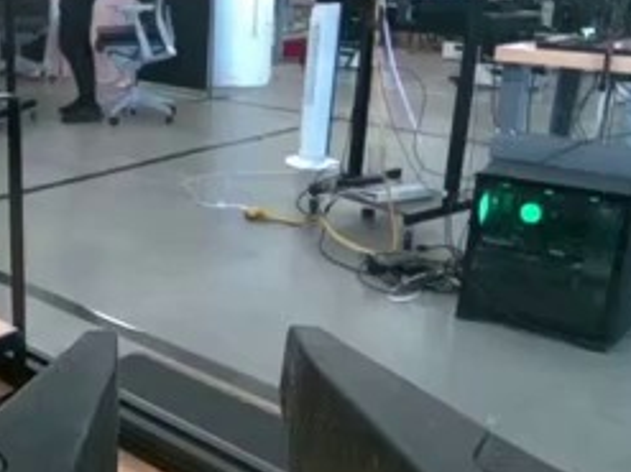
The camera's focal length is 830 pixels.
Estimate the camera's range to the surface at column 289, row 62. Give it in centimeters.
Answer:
Somewhere near 626.0 cm.
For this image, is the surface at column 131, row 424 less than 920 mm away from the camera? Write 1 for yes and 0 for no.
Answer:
1
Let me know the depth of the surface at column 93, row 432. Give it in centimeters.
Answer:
I'd say 7.7 cm.
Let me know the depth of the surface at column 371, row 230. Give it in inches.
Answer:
That's 142.0 in.
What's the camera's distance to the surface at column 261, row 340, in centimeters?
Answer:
255.8 cm, roughly.
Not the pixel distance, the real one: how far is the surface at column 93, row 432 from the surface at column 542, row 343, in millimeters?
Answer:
roughly 2770 mm
